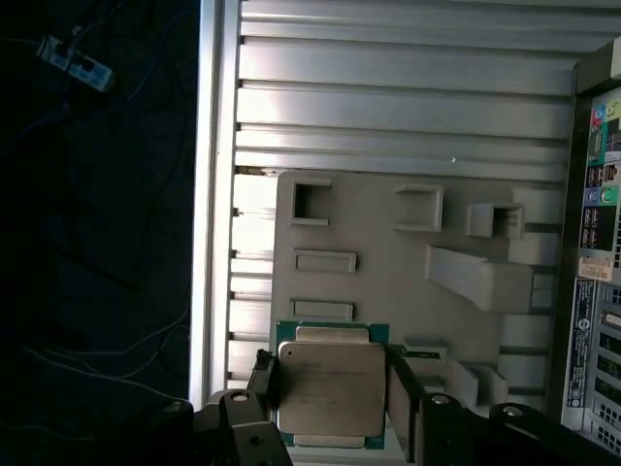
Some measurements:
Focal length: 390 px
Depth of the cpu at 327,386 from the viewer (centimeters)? around 15.2 centimeters
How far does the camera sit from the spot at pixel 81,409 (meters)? around 1.250 meters
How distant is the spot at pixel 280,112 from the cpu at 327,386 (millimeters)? around 272 millimeters
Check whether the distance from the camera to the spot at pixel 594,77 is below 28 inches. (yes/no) yes
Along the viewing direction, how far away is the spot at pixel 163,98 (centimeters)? around 117.6 centimeters
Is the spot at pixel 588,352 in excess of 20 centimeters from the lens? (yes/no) yes
